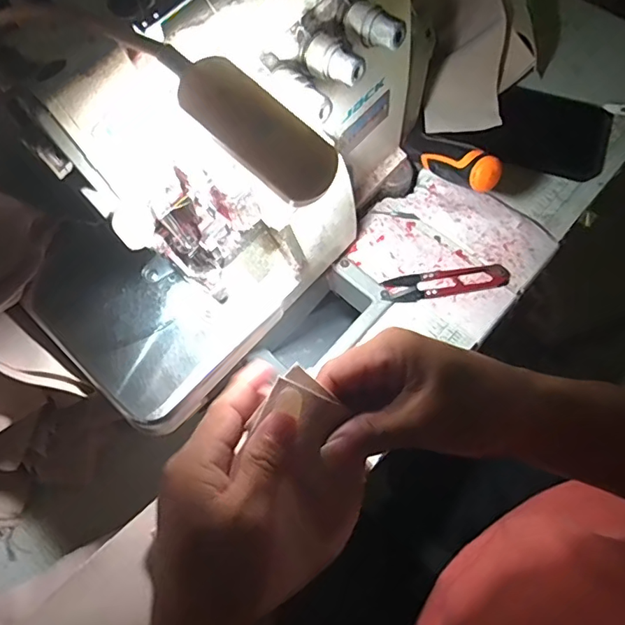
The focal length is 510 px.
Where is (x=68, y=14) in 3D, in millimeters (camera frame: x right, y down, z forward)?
(-132, -161, 278)

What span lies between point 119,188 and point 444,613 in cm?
38.6

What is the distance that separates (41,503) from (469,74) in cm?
51.2

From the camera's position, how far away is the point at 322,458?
24.1 cm

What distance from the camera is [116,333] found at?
1.070 ft

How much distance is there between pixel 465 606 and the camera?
1.264ft

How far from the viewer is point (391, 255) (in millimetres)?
445

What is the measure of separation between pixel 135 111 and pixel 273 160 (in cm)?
7.6

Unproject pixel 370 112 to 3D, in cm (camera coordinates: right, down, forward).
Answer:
(4.3, -15.0, 38.6)

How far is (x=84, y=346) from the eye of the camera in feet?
1.066

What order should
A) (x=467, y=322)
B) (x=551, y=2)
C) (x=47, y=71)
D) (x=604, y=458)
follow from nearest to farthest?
1. (x=47, y=71)
2. (x=604, y=458)
3. (x=467, y=322)
4. (x=551, y=2)

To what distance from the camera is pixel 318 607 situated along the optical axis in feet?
1.631

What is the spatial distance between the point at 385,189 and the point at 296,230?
5.34 inches

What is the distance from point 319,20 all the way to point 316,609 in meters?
0.497

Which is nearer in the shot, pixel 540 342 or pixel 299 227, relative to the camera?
pixel 299 227

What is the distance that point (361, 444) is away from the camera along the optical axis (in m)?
0.242

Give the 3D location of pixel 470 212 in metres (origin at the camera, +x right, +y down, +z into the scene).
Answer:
(0.137, -0.086, 0.446)

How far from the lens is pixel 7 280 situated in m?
0.335

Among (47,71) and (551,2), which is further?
(551,2)

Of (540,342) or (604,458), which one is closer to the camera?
(604,458)

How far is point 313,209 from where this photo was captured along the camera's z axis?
1.226 ft

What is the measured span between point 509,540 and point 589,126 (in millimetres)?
375

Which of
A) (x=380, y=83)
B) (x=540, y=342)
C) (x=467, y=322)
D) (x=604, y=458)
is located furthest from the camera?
(x=540, y=342)
